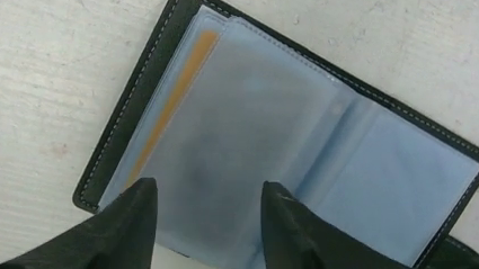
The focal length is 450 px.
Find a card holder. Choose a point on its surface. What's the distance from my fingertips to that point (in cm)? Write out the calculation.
Where the fingertips would meet: pixel (207, 188), depth: about 14.9 cm
Card holder: pixel (242, 110), depth: about 17.6 cm
Forward = object depth - fingertip depth = 17.6 - 14.9 = 2.7 cm
Right of the fingertips: about 1.3 cm
Down from the fingertips: about -2.7 cm
Total distance = sqrt(forward^2 + right^2 + down^2) = sqrt(2.7^2 + 1.3^2 + (-2.7)^2) = 4.0 cm
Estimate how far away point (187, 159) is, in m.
0.181
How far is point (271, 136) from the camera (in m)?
0.179
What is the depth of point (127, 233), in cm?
9.5
